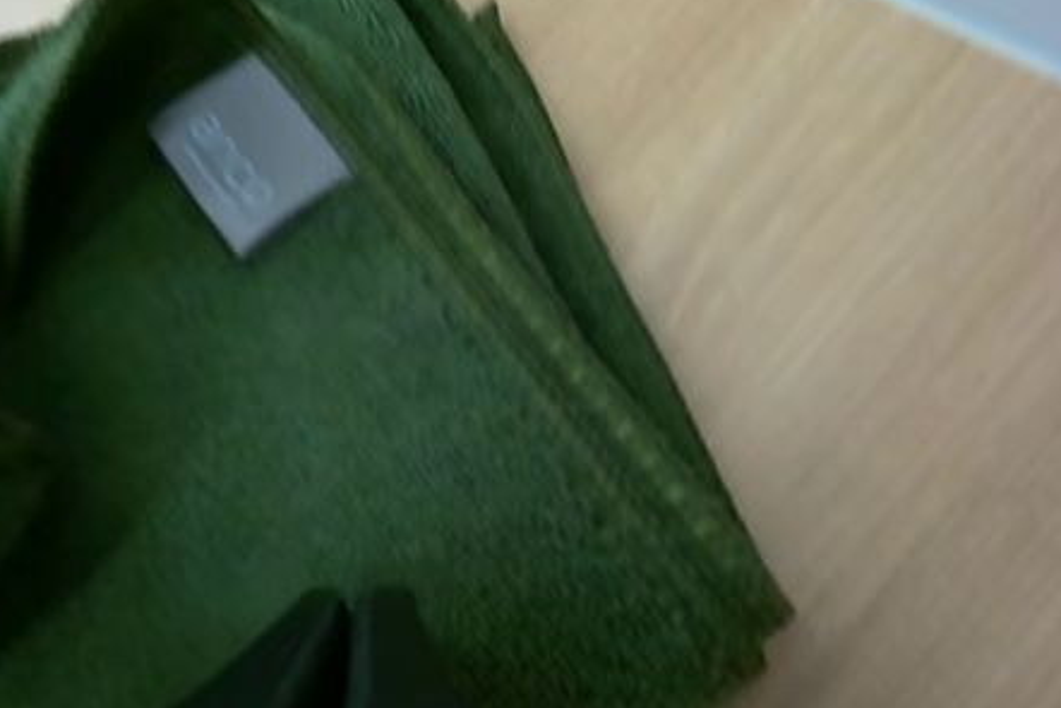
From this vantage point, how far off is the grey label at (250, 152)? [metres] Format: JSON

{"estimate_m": 0.161}

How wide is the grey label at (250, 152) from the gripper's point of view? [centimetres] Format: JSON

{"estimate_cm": 2.5}

